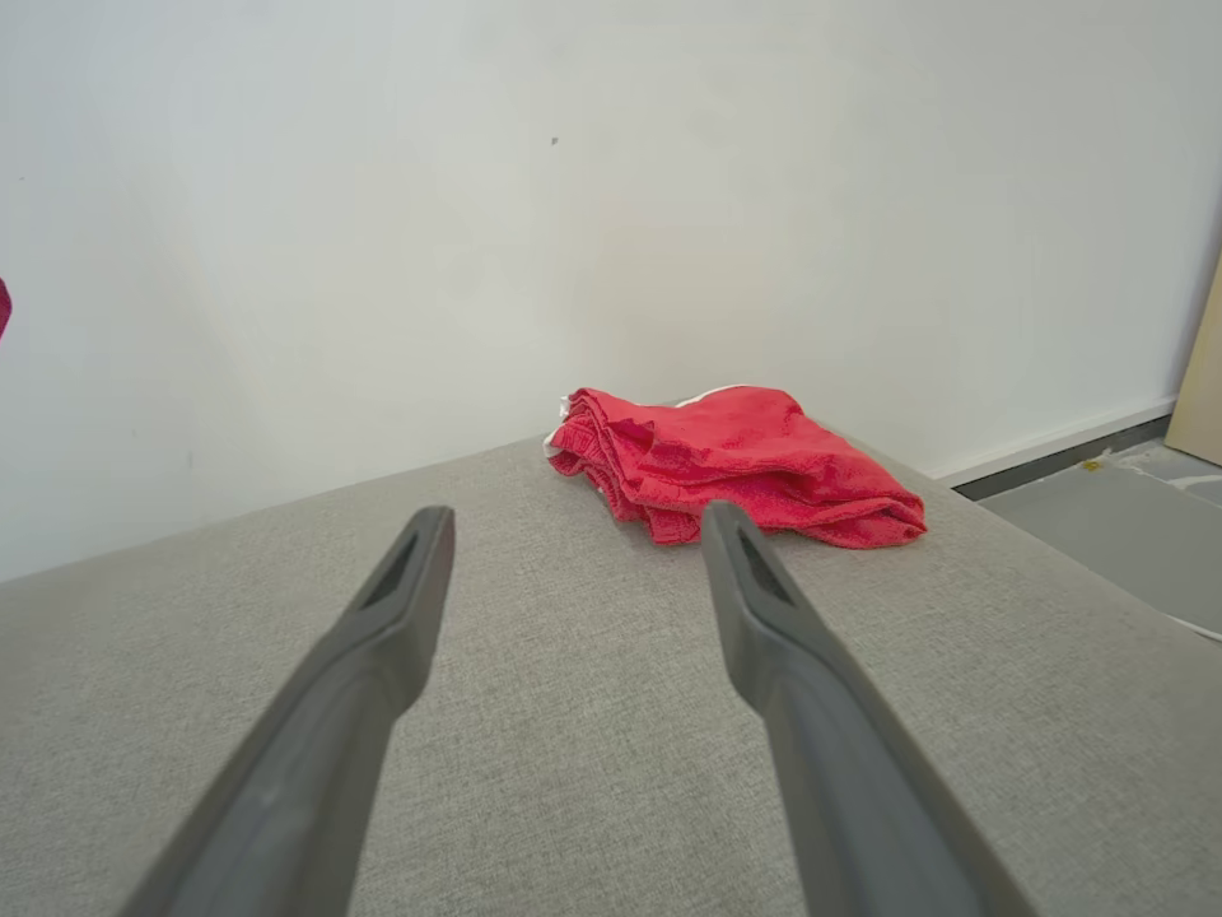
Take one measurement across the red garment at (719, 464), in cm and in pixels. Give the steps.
Real span ≈ 19.4 cm
Endpoints: (549, 460), (884, 469)
Apparent span = √((884 - 549)² + (469 - 460)²) = 335 px
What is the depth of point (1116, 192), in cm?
74.3
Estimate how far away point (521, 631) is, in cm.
27.5
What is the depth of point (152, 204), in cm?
47.5
